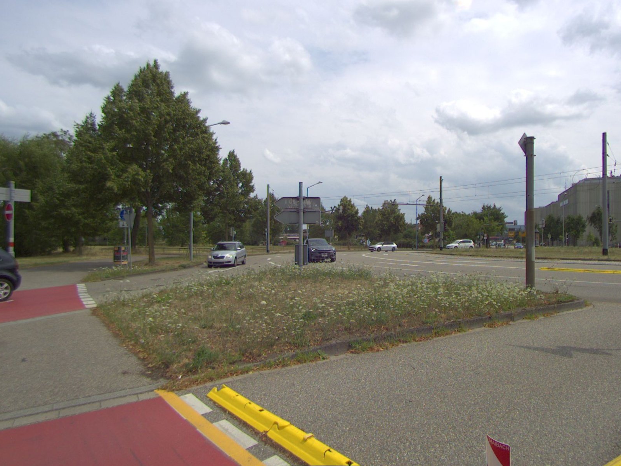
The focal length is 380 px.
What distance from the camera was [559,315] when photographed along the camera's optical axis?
6839mm

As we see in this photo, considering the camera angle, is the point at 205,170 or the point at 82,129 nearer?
the point at 82,129

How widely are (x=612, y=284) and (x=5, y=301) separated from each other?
53.4ft

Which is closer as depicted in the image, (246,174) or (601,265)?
(601,265)

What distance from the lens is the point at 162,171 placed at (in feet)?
72.2

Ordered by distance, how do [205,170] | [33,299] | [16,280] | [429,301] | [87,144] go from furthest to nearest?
[205,170] → [87,144] → [16,280] → [33,299] → [429,301]

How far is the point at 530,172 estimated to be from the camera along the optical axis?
8934 millimetres

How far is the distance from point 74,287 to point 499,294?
1207cm

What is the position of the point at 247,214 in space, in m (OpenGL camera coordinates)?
(-7.32, 2.02, -45.04)

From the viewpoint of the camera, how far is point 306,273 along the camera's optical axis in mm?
12934

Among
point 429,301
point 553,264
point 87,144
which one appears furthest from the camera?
point 87,144

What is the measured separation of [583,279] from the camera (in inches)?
483

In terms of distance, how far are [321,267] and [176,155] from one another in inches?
519

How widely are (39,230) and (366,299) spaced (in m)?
33.8

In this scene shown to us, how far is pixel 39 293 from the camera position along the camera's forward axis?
35.9ft

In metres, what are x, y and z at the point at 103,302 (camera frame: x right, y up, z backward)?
(-4.36, -1.42, -8.29)

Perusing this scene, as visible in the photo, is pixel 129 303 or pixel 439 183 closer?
pixel 129 303

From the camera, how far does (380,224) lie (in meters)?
72.4

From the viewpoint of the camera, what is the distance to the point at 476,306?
22.2ft

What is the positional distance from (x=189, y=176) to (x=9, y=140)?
2481cm

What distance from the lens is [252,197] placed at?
44.1 m

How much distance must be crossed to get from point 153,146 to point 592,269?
25158 millimetres

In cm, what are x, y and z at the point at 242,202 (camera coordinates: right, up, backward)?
(-769, 337, -4396)
